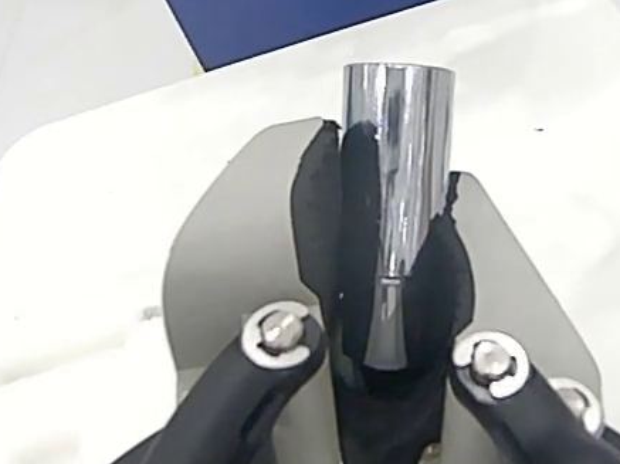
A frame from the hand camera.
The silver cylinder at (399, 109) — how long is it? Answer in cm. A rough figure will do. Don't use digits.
Five centimetres

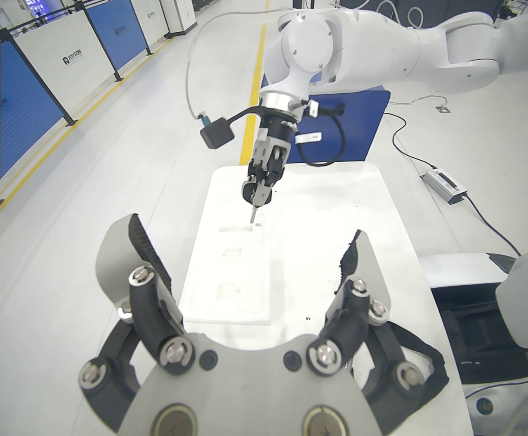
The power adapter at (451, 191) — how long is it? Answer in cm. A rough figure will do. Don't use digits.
Twenty-eight centimetres

